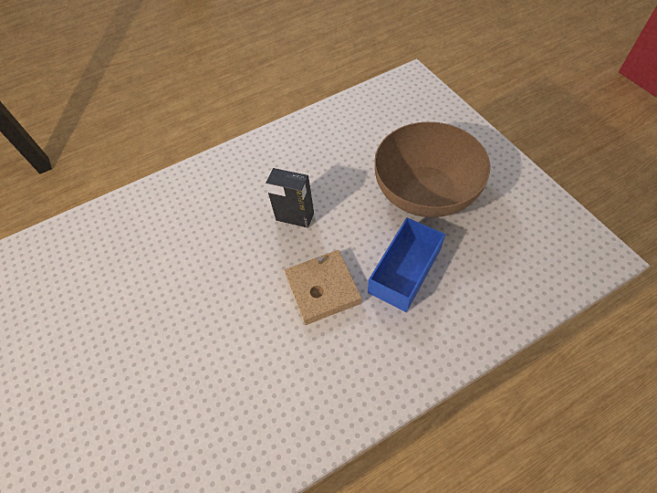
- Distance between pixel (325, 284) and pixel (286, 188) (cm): 15.2 cm
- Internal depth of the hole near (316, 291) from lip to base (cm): 1.3 cm
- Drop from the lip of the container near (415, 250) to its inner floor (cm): 4.0 cm
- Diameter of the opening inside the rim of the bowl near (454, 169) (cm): 17.4 cm
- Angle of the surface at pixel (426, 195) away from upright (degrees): 90 deg
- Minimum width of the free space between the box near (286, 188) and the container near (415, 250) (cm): 14.0 cm
